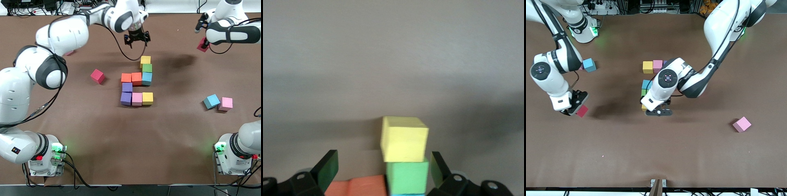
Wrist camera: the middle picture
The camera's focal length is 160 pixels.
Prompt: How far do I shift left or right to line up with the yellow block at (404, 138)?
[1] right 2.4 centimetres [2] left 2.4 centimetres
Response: [1]

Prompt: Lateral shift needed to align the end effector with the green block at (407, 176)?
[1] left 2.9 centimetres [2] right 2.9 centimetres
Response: [2]

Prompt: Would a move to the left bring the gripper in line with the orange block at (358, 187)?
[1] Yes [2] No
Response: [1]

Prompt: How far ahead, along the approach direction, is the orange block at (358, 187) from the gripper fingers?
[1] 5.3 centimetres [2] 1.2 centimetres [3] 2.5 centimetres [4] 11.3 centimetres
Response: [4]

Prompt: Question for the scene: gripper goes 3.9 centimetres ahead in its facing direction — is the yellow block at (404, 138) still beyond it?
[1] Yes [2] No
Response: [1]

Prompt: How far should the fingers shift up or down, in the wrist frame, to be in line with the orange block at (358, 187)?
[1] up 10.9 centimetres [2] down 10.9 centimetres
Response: [2]

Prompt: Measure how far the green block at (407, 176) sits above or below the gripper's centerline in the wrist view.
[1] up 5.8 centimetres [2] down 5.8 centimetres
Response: [2]

